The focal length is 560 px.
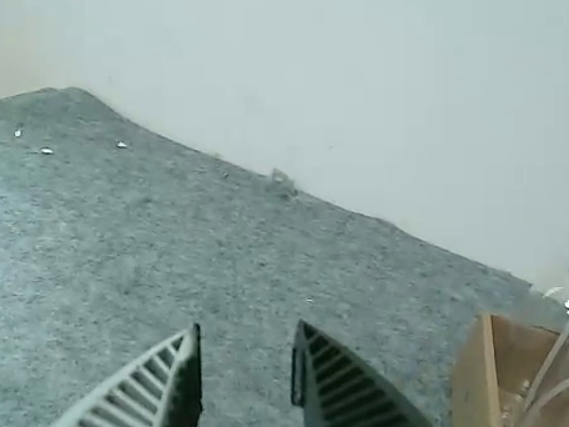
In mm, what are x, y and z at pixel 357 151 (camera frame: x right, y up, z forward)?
(60, 51, 474)

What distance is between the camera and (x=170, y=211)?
0.38 meters

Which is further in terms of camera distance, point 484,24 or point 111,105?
point 111,105

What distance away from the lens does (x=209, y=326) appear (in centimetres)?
30.0

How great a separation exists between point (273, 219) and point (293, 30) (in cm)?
16.1

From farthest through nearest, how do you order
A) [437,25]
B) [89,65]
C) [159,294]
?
1. [89,65]
2. [437,25]
3. [159,294]

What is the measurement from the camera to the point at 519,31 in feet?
1.29

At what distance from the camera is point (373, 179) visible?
473 mm

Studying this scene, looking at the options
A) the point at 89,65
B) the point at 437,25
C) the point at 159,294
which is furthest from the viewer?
the point at 89,65

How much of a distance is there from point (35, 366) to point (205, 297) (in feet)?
0.32

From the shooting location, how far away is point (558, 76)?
393 mm

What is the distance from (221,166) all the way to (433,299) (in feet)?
0.62

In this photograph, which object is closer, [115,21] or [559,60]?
[559,60]

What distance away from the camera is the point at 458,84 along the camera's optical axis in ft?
1.38

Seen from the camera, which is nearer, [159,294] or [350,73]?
[159,294]

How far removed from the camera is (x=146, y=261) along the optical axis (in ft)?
1.09

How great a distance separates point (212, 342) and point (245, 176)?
17.2cm

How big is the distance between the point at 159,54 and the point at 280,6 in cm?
12.8

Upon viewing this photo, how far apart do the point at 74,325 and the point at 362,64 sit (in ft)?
0.95

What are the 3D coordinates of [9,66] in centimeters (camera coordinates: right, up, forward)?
(-28.3, 15.0, 58.1)

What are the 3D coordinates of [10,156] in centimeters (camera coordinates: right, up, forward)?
(-19.2, 4.0, 39.2)

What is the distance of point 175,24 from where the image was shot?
1.635ft

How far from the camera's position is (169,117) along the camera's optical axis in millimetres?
528
